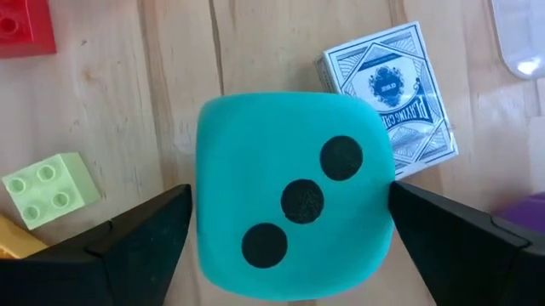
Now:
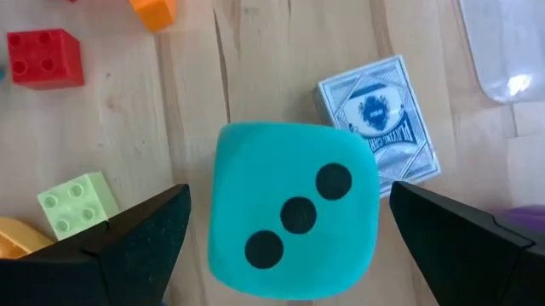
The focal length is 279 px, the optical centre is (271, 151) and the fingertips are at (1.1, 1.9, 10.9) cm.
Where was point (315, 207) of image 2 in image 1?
[321, 190]
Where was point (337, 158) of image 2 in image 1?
[345, 130]
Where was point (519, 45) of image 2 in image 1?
out of view
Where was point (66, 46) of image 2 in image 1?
[30, 5]
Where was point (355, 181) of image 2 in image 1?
[366, 157]
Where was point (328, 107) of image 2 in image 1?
[334, 79]
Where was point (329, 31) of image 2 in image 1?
out of view
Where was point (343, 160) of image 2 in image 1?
[352, 132]
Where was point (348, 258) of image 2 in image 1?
[364, 251]
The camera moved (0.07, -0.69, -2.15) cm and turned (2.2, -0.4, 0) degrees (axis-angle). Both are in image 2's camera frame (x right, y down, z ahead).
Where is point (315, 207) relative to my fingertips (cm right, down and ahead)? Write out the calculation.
In image 1: (321, 190)
Lens distortion: small
With the camera's turn undone = (321, 190) rotated by (-2.2, 0.4, 0) degrees = (323, 201)
Shift in x = 323 − 315 = 8 px, too small to triangulate
Depth ≈ 11.5 cm
Right of the camera = (x − centre x) × depth ÷ focal length = (315 − 271) × 11.5 ÷ 279 = 1.8 cm
Down from the camera = (y − centre y) × depth ÷ focal length = (207 − 151) × 11.5 ÷ 279 = 2.3 cm
Offset = (right, down, depth) − fingertips = (1.8, 2.3, 11.5) − (1.1, 1.9, 10.9) = (0.7, 0.4, 0.6) cm
If I closed now, would that point be between the fingertips? yes
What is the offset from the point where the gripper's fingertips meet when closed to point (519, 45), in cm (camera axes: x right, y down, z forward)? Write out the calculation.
In image 1: out of view, so can't triangulate
Depth ≈ 23.3 cm
Right of the camera ≈ 21.1 cm
Down from the camera ≈ -9.0 cm
Offset = (right, down, depth) − fingertips = (21.1, -9.0, 23.3) − (1.1, 1.9, 10.9) = (20.0, -10.9, 12.4) cm
If I closed now, would that point be between the fingertips? no
